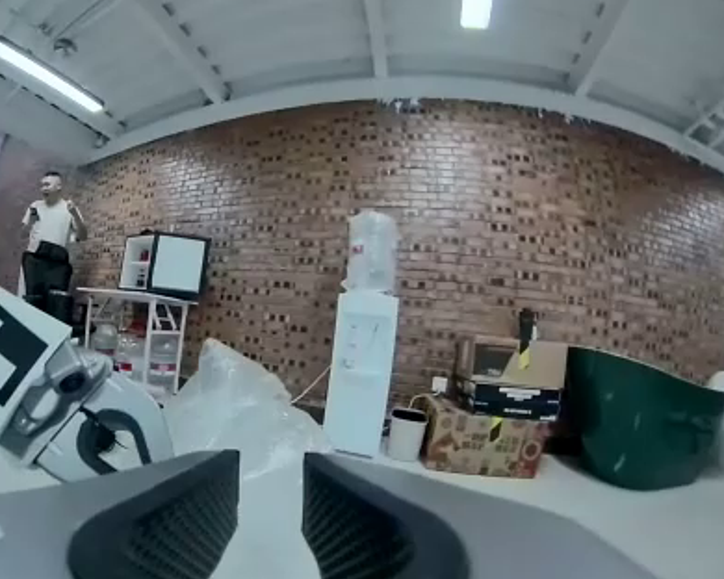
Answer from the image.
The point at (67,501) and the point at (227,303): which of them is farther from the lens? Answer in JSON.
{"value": "point at (227,303)"}
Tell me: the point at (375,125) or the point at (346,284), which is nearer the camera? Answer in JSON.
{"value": "point at (346,284)"}
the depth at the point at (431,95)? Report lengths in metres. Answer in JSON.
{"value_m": 2.08}
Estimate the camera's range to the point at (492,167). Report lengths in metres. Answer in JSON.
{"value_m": 1.94}
